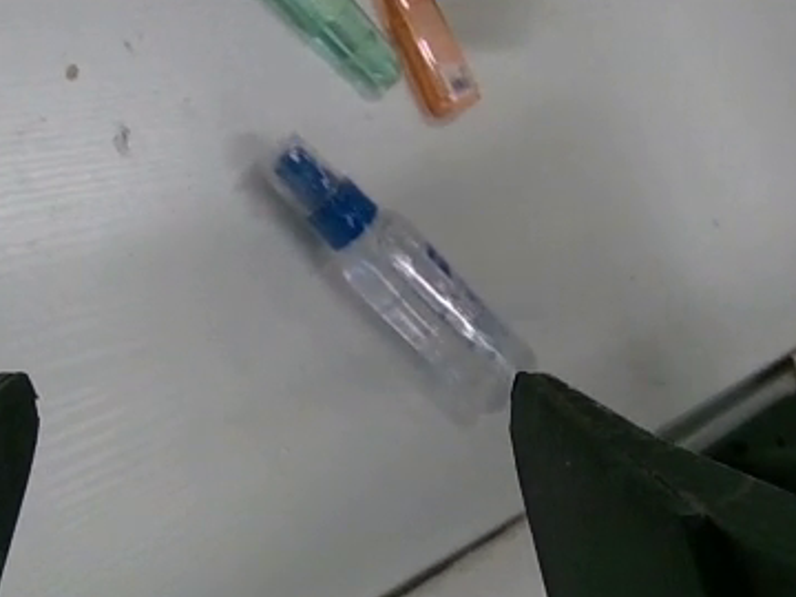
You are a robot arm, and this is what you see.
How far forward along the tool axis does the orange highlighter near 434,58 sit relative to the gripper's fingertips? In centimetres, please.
roughly 22.7 centimetres

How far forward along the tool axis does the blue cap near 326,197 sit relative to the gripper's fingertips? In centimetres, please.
roughly 14.2 centimetres

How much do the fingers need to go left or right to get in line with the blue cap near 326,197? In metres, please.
right by 0.016 metres

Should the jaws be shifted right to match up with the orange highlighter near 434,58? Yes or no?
yes

